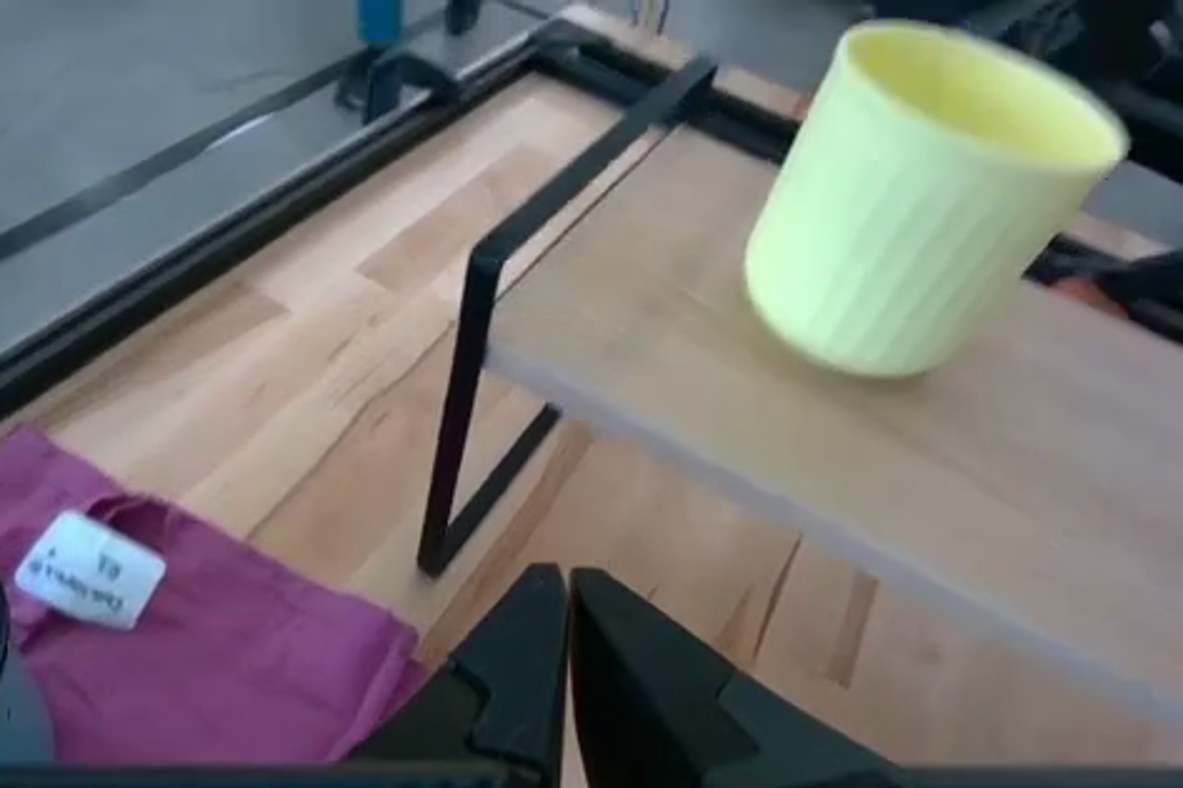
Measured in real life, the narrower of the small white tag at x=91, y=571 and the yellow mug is the small white tag.
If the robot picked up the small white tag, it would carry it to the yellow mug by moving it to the right in the frame.
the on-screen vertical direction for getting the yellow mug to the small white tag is down
